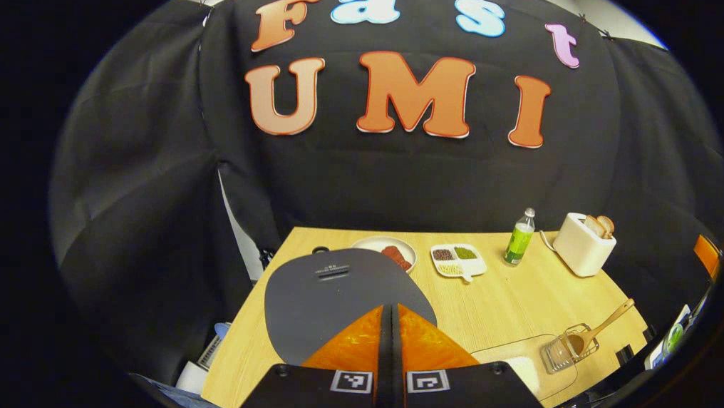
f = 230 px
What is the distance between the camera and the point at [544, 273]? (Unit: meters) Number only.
0.514

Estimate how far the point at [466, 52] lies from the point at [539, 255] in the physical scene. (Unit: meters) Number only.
0.828

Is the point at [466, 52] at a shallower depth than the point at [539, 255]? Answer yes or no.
yes

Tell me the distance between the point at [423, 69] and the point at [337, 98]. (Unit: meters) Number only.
0.294

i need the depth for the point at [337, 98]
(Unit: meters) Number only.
0.661

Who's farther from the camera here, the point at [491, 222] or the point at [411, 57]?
point at [491, 222]

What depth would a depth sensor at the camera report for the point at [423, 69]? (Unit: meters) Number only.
0.576

